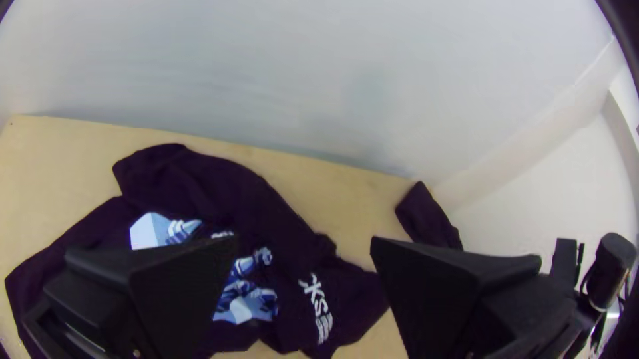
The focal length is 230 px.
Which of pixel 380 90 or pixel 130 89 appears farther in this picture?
pixel 380 90

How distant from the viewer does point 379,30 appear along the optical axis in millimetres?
273

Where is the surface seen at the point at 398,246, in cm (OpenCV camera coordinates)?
(3.7, 2.4, 8.2)

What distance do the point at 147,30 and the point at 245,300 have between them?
1.226 ft

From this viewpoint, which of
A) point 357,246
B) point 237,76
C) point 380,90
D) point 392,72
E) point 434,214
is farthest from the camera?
point 434,214

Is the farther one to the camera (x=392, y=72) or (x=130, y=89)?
(x=392, y=72)

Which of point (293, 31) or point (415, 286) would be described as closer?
point (415, 286)

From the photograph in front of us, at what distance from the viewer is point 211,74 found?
0.989 ft

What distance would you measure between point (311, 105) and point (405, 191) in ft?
1.208

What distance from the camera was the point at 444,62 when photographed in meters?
0.328

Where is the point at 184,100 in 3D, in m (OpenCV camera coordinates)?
(-0.199, -0.140, 0.330)

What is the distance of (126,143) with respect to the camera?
0.979 feet

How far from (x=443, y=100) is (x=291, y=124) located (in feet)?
1.149

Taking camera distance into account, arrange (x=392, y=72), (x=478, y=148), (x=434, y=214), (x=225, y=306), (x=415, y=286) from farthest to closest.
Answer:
(x=478, y=148) > (x=434, y=214) > (x=392, y=72) > (x=225, y=306) > (x=415, y=286)

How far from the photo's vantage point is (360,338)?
313 millimetres

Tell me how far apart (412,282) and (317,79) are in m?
0.350

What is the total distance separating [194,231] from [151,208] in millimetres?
98

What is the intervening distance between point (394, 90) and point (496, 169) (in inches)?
41.12

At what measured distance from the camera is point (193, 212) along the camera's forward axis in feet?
0.905

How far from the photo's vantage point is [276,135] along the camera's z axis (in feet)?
1.523

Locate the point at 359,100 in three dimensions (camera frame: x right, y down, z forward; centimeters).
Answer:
(10.7, -15.8, 40.9)

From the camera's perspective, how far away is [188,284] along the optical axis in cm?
6.4

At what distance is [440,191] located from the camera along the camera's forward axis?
1.022 metres
